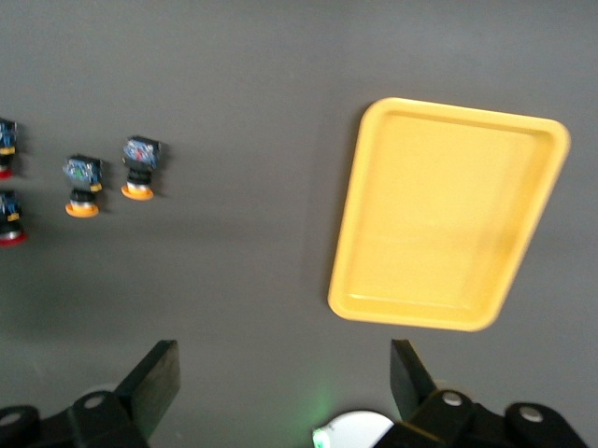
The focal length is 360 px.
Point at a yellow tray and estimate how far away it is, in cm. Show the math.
Location: (451, 184)
Opposite edges: (347, 200), (531, 235)
Size in pixels = √((531 - 347)² + (235 - 200)²) = 187 px
True size ≈ 26.9 cm
Depth = focal length · true size / size in pixels = 360 · 26.9 / 187 = 51.8 cm
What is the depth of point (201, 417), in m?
0.711
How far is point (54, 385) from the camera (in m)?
0.676
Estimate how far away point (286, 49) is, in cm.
43.7
